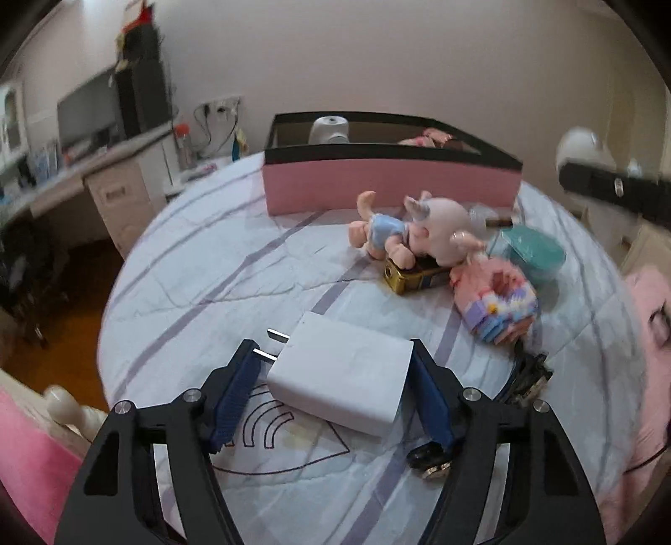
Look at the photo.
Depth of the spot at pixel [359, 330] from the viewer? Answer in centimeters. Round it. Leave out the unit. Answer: 10
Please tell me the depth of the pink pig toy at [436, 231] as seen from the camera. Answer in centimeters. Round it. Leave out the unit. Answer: 13
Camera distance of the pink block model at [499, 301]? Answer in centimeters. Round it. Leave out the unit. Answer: 11
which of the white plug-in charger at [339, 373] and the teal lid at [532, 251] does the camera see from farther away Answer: teal lid
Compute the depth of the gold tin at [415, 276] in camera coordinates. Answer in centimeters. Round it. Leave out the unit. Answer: 14
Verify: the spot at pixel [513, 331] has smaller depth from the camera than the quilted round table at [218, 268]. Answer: yes
